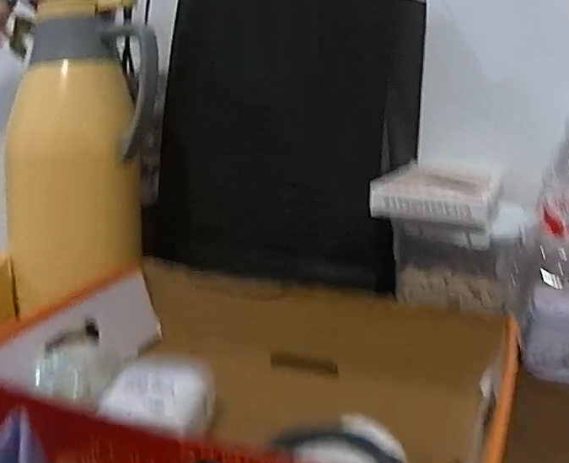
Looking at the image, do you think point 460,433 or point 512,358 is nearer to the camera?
point 512,358

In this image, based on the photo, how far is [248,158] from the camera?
62.2 cm

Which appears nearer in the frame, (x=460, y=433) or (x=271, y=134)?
(x=460, y=433)

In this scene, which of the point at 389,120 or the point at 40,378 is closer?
the point at 40,378

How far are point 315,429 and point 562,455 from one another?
0.173 metres

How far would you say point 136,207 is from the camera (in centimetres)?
60.6

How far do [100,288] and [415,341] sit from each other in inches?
10.19

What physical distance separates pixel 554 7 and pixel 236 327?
436 millimetres

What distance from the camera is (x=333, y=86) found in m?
0.564

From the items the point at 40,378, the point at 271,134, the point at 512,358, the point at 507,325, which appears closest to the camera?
the point at 512,358

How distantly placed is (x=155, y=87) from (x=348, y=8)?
0.604ft

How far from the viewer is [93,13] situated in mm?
542

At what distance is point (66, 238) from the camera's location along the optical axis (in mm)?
556

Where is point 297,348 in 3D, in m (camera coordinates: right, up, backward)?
(0.010, -0.096, -0.515)

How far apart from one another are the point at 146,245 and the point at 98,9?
268 mm

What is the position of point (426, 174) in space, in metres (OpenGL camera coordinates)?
(0.135, 0.056, -0.593)

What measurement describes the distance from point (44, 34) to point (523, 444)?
1.778ft

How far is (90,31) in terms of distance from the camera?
1.793ft

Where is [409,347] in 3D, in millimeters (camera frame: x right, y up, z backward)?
(96, -90, -475)

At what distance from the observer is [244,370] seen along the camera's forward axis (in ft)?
1.677

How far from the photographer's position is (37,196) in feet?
1.799

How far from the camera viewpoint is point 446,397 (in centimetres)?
46.0

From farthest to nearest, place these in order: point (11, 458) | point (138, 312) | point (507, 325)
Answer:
point (138, 312), point (507, 325), point (11, 458)
